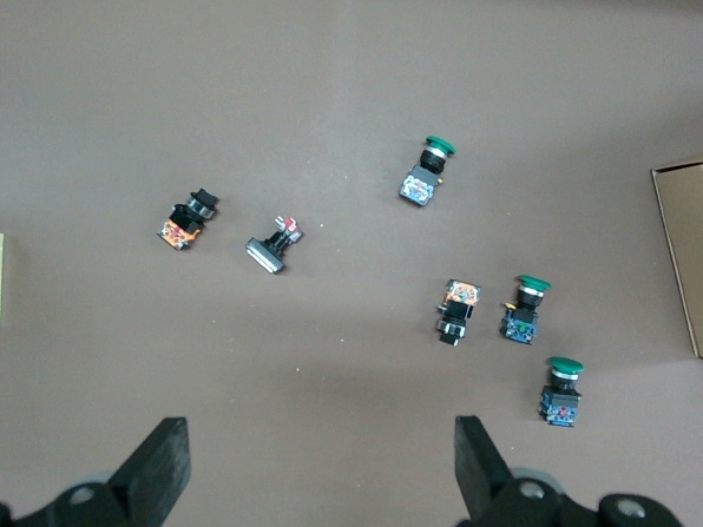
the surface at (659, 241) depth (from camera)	0.554 m.
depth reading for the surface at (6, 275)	0.573 m.
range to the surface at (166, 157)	0.562 m.
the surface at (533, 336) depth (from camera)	0.546 m.
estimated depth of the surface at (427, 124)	0.553 m.
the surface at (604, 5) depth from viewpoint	0.542 m.
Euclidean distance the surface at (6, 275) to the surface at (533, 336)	0.660 m.
